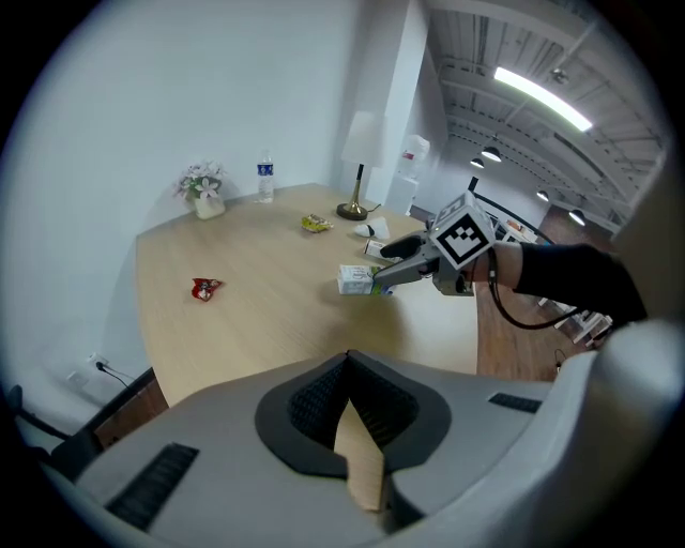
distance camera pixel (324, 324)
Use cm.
The camera is 25.9 centimeters from pixel (324, 324).
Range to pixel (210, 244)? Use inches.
About 14.1 inches from the camera.
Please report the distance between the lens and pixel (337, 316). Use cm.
Looks like 27.6 centimeters.
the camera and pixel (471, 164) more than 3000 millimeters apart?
yep
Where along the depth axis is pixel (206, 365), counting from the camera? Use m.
Roughly 0.165 meters.
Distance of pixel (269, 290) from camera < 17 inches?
yep
